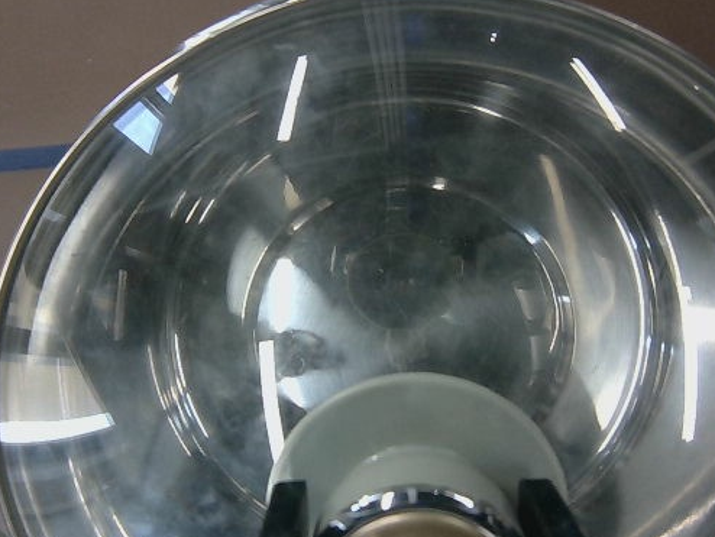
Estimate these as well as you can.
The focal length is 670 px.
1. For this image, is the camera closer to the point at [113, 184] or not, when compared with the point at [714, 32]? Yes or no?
Yes.
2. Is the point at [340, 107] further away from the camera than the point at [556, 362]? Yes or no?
No.
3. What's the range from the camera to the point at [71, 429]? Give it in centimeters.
Looks like 21 centimetres.
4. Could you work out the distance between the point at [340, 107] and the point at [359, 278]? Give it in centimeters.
Straight line: 9 centimetres.
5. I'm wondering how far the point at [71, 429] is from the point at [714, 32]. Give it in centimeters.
Around 29 centimetres.
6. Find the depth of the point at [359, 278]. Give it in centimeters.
Roughly 27 centimetres.
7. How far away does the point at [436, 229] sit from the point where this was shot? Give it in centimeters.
It's roughly 27 centimetres from the lens.
